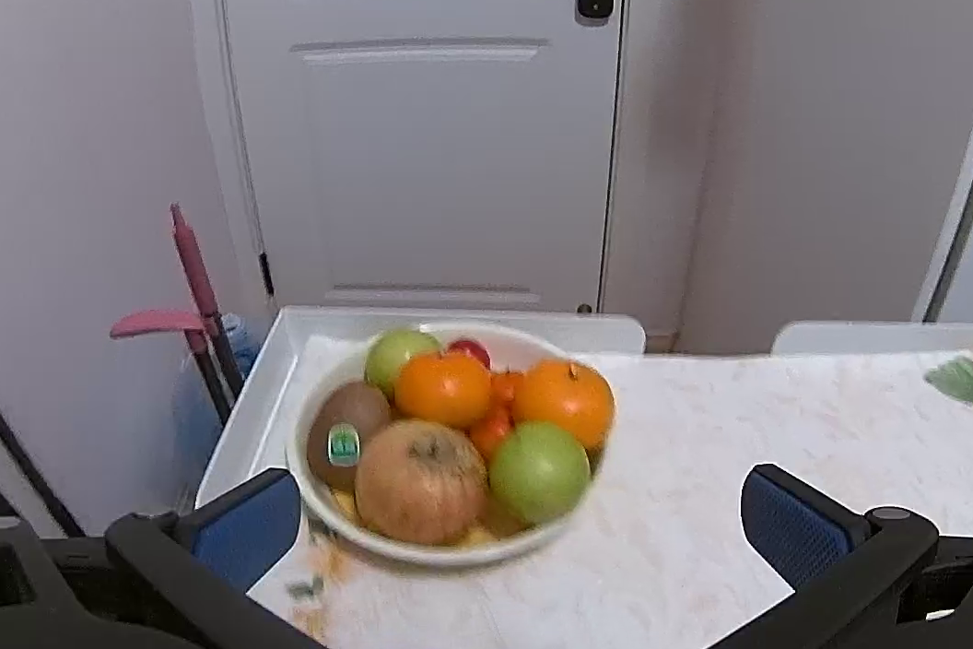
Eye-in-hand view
- Placing cropped thumbnails of the kiwi at <357, 408> and the green apple at <542, 470> side by side in their original left-to-right order, which would be at the right end, the green apple at <542, 470> or the kiwi at <357, 408>?
- The green apple.
- Which way, left or right in the image, would the kiwi at <357, 408> be shoved if the green apple at <542, 470> were pushed straight into it?
- Left.
